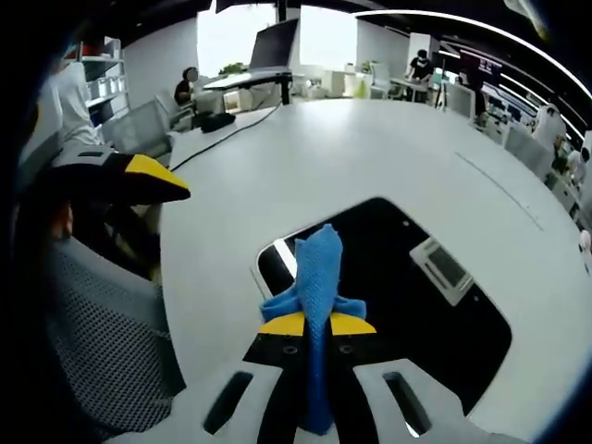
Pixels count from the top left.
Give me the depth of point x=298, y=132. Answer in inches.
14.3 in

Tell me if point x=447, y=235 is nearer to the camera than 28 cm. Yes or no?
Yes

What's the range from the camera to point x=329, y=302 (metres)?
0.106 m

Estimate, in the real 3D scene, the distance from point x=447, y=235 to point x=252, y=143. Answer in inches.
13.6 in

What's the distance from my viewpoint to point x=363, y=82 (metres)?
2.833 m

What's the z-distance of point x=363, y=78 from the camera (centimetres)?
278.9 cm

